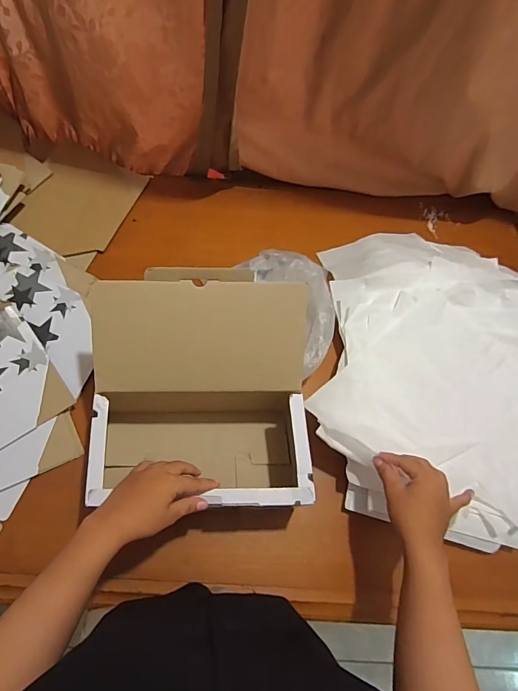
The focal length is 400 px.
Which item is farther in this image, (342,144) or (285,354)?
(342,144)

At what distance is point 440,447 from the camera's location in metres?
0.616

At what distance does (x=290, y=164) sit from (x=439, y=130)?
25.1cm

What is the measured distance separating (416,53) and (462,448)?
56.8 cm

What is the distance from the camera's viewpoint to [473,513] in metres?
0.591

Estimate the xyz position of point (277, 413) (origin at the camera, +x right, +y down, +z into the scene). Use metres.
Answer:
(0.020, 0.108, 0.624)

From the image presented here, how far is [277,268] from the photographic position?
65.5cm

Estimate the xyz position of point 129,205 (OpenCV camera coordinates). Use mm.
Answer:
(-263, -272, 771)

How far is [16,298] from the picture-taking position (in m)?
0.597

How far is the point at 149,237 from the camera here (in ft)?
2.493

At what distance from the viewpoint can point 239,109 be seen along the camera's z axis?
71.4 cm

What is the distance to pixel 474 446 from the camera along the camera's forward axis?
63.5 cm

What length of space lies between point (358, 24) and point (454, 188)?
1.160 feet

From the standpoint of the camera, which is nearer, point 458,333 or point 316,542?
point 316,542

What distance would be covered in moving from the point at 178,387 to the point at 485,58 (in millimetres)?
609

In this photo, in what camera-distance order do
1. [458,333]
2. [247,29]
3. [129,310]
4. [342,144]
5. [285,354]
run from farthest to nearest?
1. [342,144]
2. [458,333]
3. [247,29]
4. [285,354]
5. [129,310]

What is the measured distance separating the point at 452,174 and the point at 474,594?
69.6 cm

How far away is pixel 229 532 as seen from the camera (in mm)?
544

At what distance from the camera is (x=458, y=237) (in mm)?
882

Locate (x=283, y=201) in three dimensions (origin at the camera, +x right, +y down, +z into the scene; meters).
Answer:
(0.037, -0.289, 0.856)

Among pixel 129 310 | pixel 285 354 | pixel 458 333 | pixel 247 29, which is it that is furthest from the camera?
pixel 458 333

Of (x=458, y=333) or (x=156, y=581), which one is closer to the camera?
(x=156, y=581)

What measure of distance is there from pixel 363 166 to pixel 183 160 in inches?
14.02
